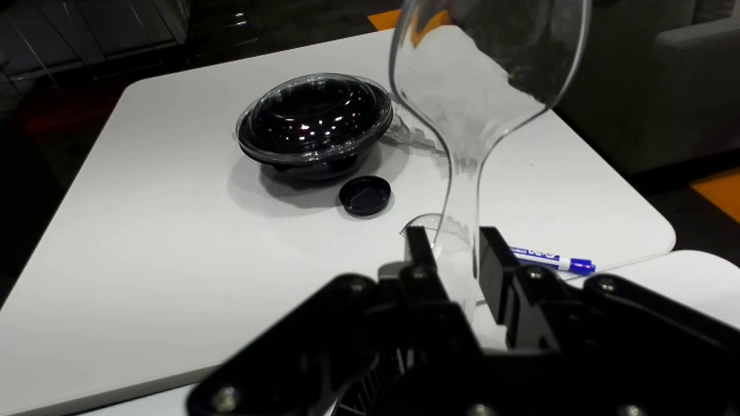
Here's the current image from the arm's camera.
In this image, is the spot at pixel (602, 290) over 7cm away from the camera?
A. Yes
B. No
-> A.
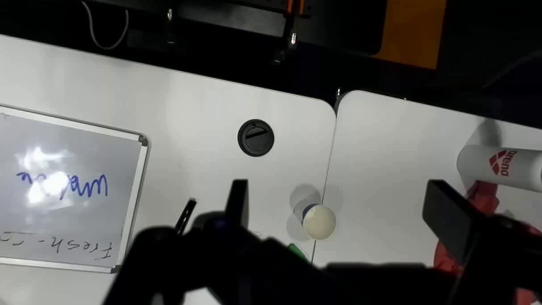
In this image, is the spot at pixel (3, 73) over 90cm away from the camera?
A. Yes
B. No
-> B.
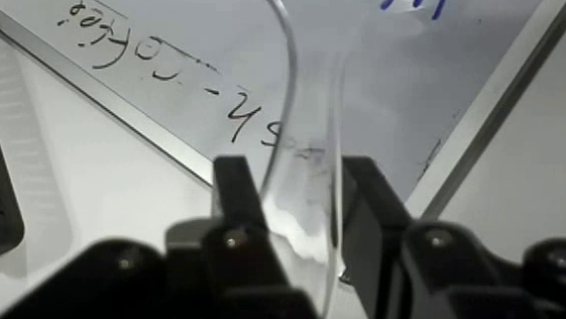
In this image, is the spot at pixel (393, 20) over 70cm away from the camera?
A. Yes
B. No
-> B.
